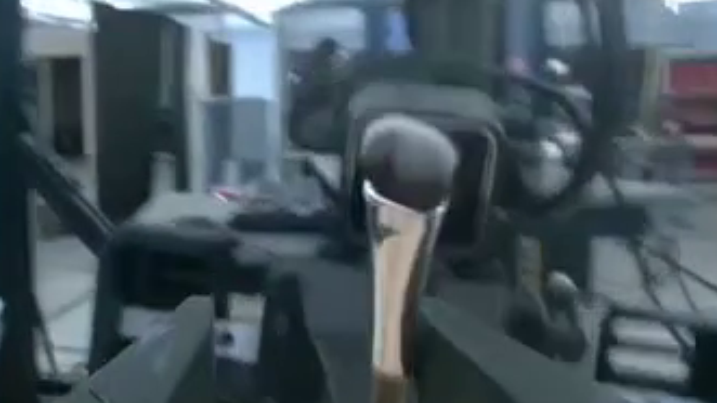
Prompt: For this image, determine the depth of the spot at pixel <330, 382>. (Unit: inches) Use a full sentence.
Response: The distance between the lens and the spot at pixel <330, 382> is 6in.

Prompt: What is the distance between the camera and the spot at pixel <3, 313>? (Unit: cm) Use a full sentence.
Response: The spot at pixel <3, 313> appears at a camera distance of 52cm.

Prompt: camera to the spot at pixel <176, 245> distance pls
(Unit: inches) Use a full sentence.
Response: Looking through the camera, the spot at pixel <176, 245> is about 8in away.

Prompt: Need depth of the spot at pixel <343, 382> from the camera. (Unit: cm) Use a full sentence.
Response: The depth of the spot at pixel <343, 382> is 16cm.

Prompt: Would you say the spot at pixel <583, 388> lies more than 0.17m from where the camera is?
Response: No

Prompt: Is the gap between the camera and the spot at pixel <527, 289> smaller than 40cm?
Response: Yes

